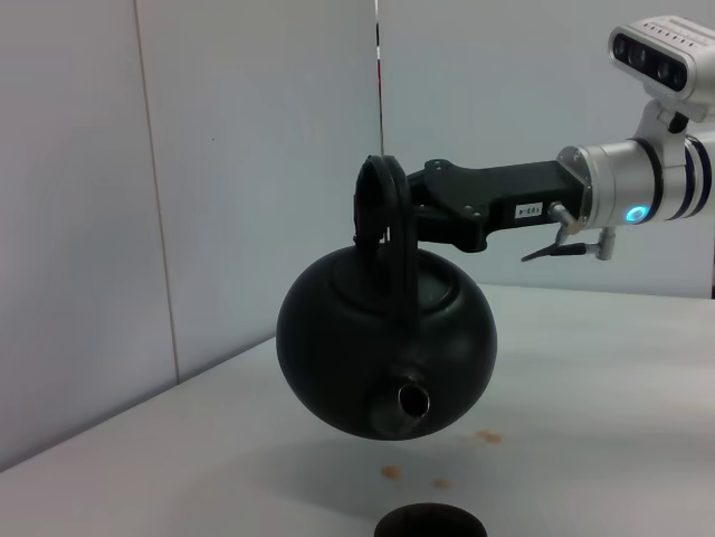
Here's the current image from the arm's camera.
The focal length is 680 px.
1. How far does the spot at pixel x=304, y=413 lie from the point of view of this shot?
The depth is 52.9 cm.
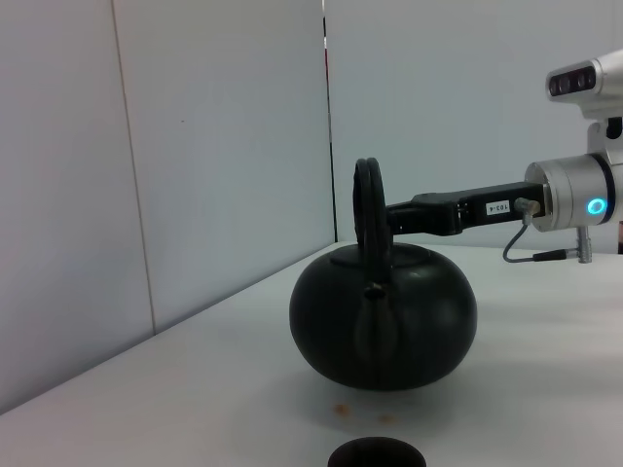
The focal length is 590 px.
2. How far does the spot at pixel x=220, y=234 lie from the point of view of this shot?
The depth is 70.1 cm.
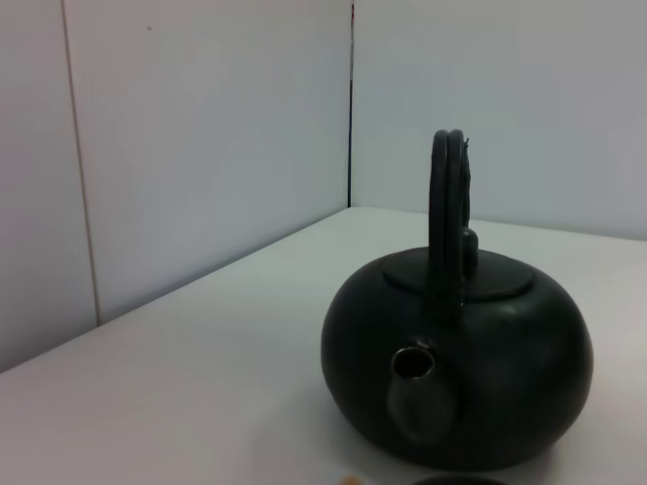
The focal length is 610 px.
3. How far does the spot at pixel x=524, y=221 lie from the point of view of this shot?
The depth is 72.0 cm.
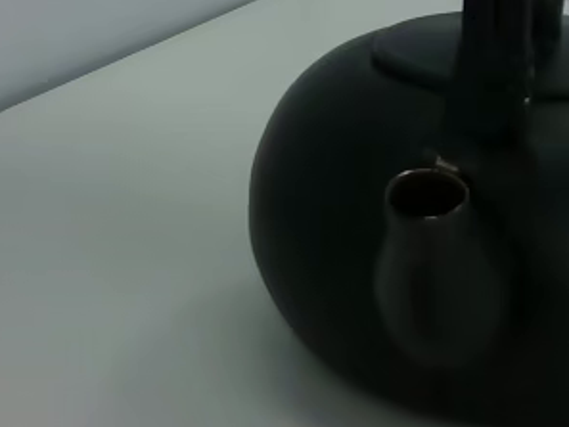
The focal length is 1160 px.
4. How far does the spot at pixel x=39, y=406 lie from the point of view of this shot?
The depth is 31.3 cm.
